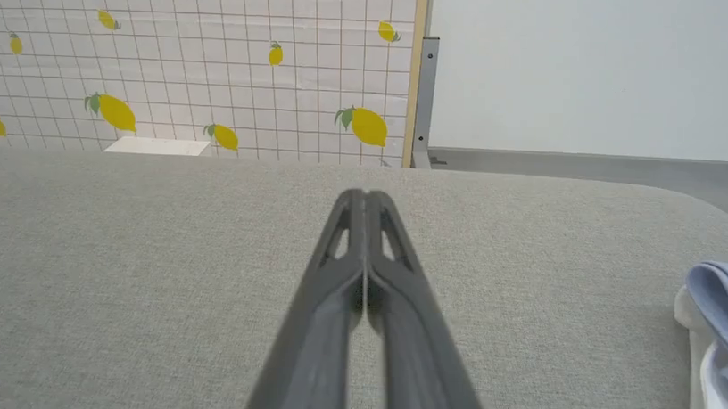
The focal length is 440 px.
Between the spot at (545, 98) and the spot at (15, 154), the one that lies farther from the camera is the spot at (545, 98).
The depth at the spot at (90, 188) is 16.2 in.
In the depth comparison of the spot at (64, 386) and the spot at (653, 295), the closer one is the spot at (64, 386).
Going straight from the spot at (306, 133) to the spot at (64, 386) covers 31.9 in.
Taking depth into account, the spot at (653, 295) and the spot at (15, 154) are 25.0 in apart.
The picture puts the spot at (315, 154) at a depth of 40.6 in.
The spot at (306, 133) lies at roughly 39.6 in from the camera.
